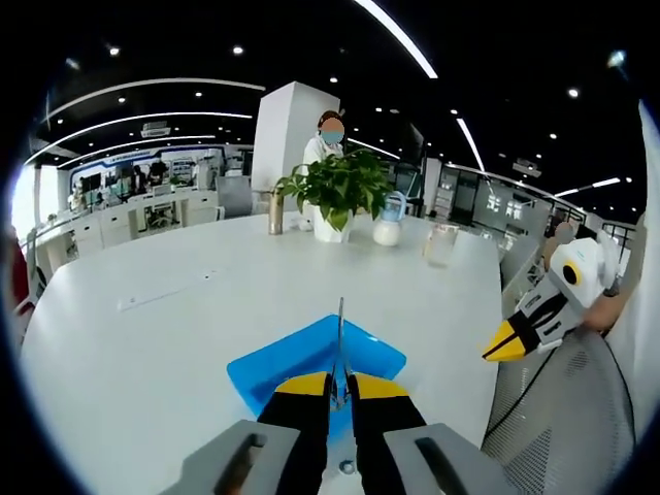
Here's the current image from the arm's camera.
sensor-to-spot at (x=275, y=165) distance = 2.83 metres
camera-to-spot at (x=227, y=163) distance = 4.33 metres
closest to lens, the spot at (x=281, y=321) or the spot at (x=333, y=96) = the spot at (x=281, y=321)
the spot at (x=228, y=407) observed depth = 0.18 metres
the spot at (x=228, y=407)–the spot at (x=218, y=201) distance = 2.53 metres
depth at the spot at (x=218, y=201) = 2.12 metres
the spot at (x=219, y=142) camera depth = 3.97 metres
